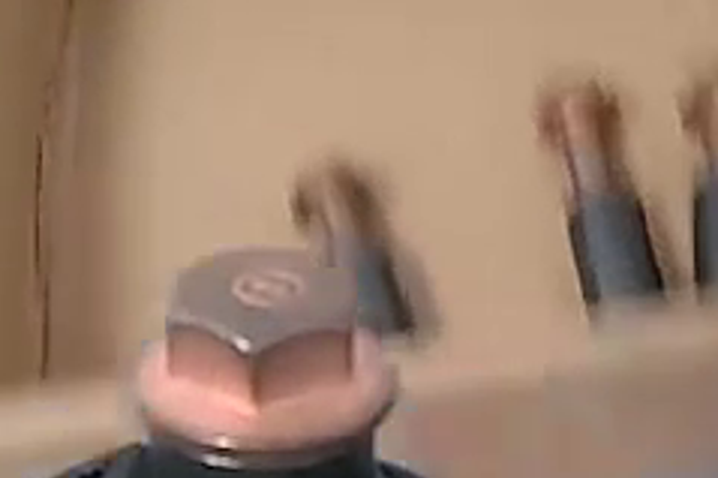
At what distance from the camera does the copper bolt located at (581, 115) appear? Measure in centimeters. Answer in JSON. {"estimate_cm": 32.4}
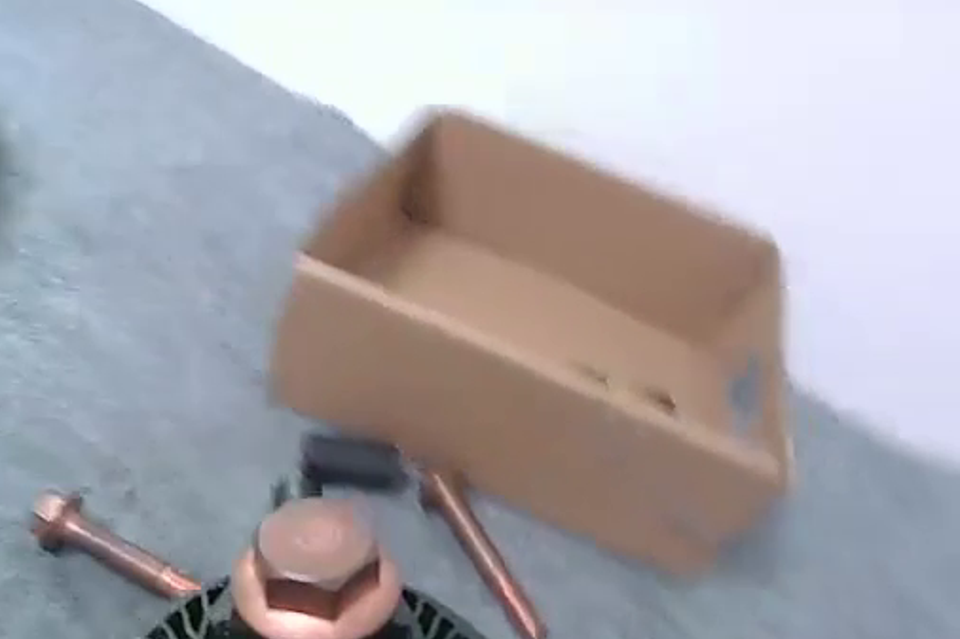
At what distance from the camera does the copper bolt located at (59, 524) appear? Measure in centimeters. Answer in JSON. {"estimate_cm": 26.7}
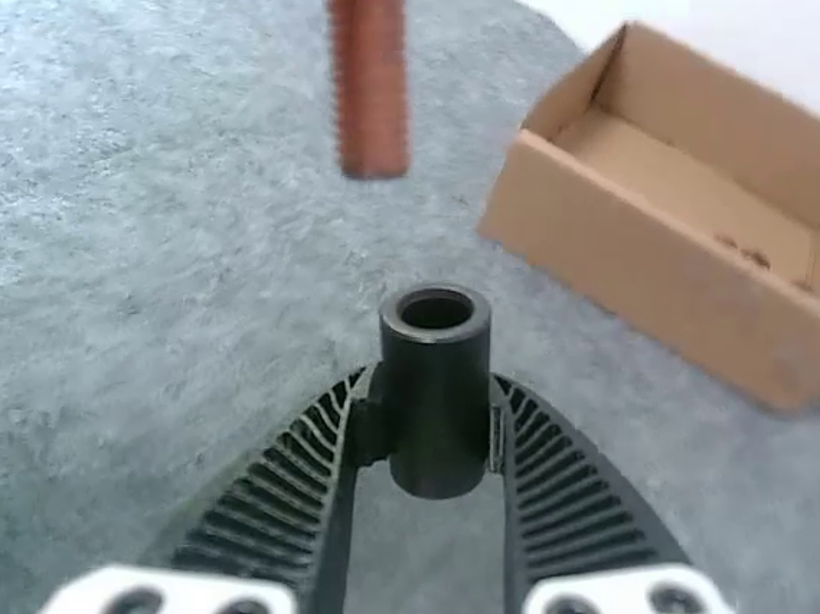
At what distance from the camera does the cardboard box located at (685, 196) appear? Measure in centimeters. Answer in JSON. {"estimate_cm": 43.2}
